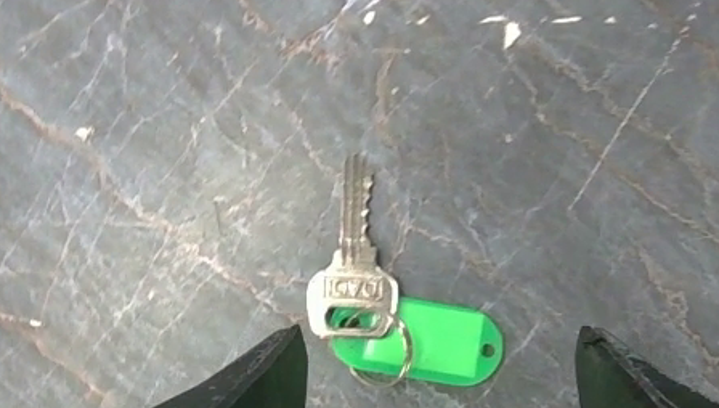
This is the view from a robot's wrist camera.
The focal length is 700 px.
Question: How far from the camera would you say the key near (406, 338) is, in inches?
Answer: 7.5

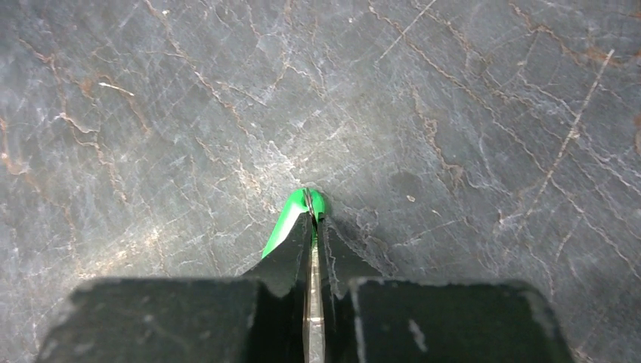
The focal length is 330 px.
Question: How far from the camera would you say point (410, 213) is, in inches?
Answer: 5.8

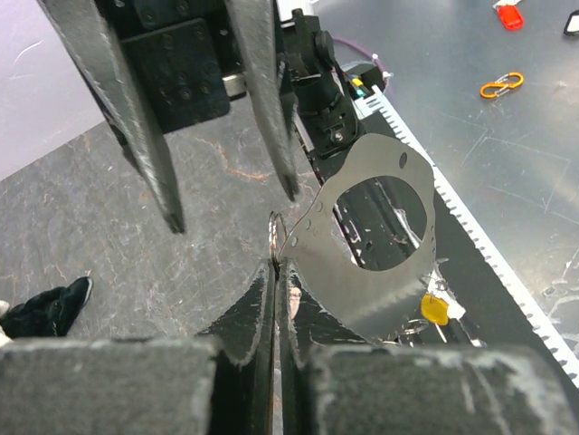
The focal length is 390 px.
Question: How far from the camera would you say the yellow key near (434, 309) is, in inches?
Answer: 15.1

